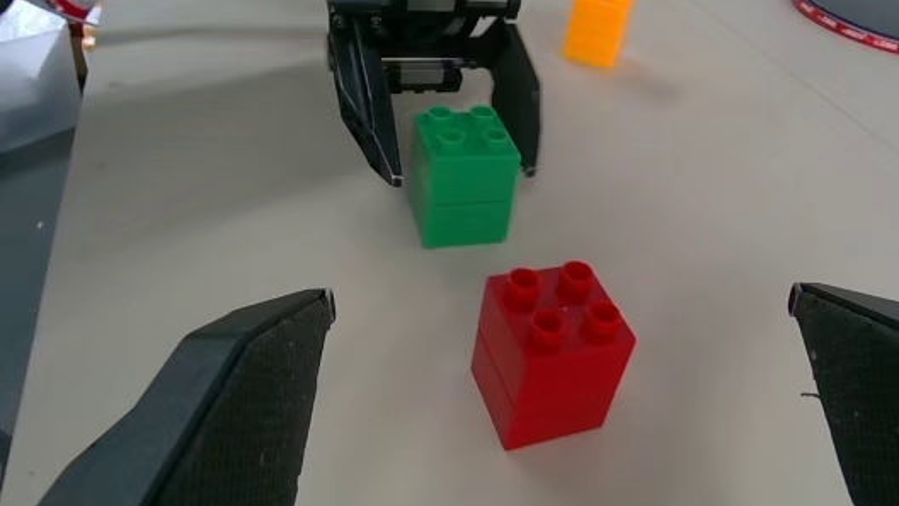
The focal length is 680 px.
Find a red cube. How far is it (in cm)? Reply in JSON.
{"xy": [554, 346], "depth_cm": 16.9}
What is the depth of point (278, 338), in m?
0.082
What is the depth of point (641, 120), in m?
0.355
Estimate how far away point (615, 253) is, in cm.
26.5
